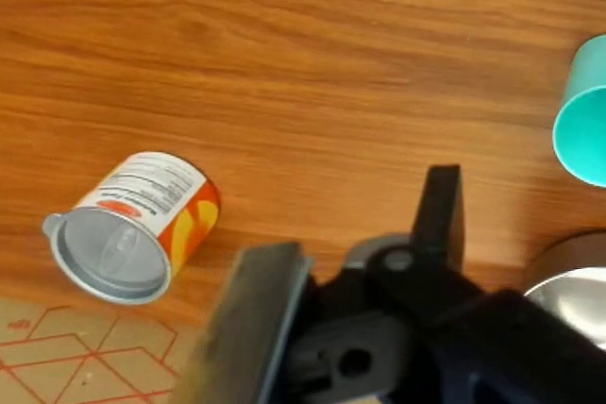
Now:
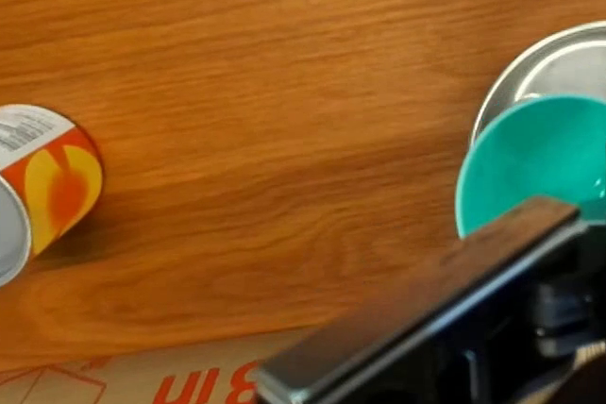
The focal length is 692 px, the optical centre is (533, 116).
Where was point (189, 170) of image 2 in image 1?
[284, 229]
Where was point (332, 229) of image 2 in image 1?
hidden
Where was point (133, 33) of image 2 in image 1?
[269, 132]
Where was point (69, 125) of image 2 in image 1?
[202, 179]
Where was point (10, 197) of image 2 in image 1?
[161, 254]
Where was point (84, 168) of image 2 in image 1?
[208, 217]
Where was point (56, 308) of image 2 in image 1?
hidden
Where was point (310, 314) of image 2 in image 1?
hidden
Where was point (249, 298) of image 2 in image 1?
hidden
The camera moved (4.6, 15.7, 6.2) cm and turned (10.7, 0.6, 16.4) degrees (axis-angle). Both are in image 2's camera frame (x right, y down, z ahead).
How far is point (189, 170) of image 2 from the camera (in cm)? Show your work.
In image 1: (284, 229)
Lens distortion: small
Corrected for the turn = (284, 229) rotated by (-10.7, -0.6, -16.4) degrees = (325, 439)
Disparity in y = 439 - 170 = 269 px
Pixels from centre = 439 - 116 = 323 px
Depth = (focal length * move down - pixels from centre * move ahead) / disparity = (692 * 15.7 - 323 * 6.2) / 269 = (10864.4 - 2002.6) / 269 = 8861.8 / 269 = 32.9 cm
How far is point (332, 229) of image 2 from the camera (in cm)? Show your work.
In image 1: hidden, so can't triangulate
Estimated depth: about 34.2 cm
